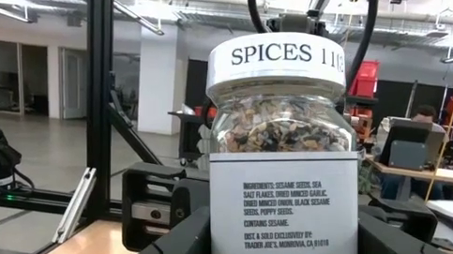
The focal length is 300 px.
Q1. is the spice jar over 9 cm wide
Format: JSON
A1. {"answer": false}

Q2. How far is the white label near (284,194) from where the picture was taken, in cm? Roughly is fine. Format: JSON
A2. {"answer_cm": 8}

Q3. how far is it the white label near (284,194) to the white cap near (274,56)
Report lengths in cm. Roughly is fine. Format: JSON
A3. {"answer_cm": 4}

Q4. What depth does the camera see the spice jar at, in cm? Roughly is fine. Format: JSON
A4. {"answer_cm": 8}

